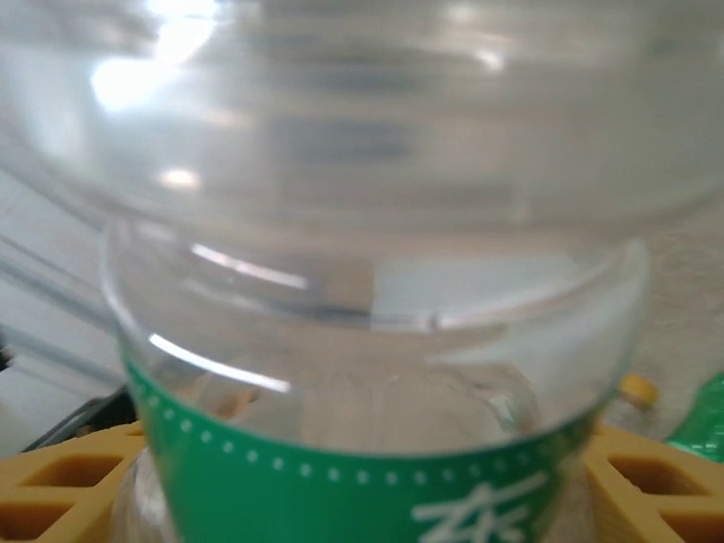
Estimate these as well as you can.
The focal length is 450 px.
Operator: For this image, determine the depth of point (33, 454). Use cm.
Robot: 7.0 cm
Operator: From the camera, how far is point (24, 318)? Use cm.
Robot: 59.1 cm
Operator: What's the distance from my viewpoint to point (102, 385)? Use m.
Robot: 0.666 m
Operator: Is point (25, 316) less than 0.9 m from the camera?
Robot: Yes
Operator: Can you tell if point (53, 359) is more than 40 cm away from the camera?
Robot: Yes
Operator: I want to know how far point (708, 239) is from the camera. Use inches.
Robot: 16.7 in
